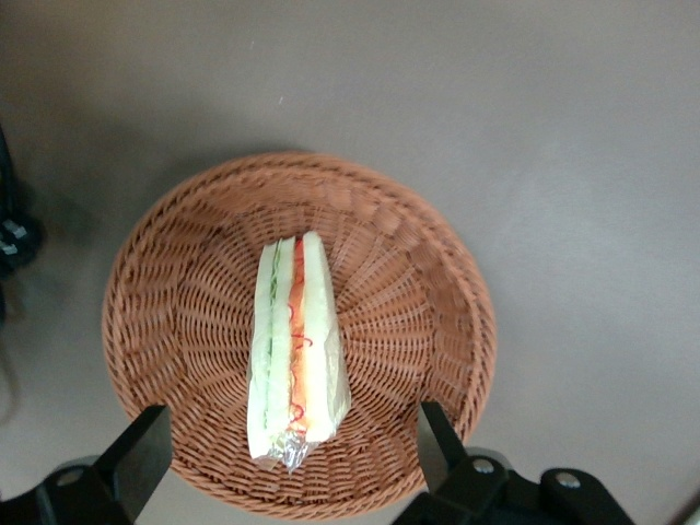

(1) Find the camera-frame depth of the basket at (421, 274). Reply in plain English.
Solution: That's 0.335 m.
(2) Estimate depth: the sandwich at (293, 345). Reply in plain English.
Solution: Roughly 0.270 m.
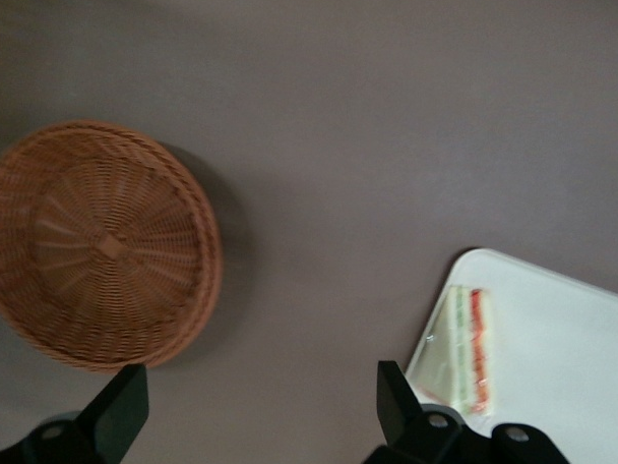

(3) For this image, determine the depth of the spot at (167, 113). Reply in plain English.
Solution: Looks like 0.469 m.
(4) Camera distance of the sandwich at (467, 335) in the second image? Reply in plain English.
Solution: 0.439 m or so.
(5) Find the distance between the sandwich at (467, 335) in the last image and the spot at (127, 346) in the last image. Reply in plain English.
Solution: About 0.405 m apart.
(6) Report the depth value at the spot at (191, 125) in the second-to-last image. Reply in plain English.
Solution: The camera is 0.329 m from the spot at (191, 125) in the second-to-last image.
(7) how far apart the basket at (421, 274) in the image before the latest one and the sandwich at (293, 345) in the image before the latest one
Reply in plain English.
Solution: Roughly 0.120 m in a straight line.
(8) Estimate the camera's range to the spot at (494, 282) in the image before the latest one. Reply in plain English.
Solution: That's 0.347 m.
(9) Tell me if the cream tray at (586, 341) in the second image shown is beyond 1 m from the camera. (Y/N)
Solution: N
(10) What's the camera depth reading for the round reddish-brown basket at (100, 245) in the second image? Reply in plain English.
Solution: Approximately 0.490 m.
